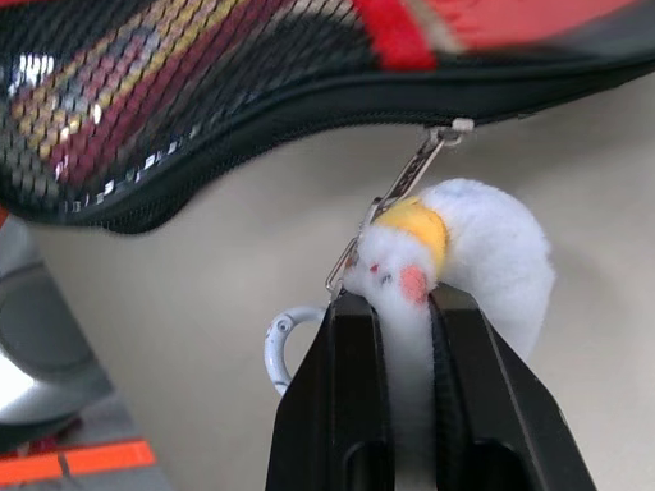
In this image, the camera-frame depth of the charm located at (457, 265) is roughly 0.09 meters.
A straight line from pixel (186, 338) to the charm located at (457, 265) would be 0.12 meters long.
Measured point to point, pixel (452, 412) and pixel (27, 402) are 0.27 meters apart.
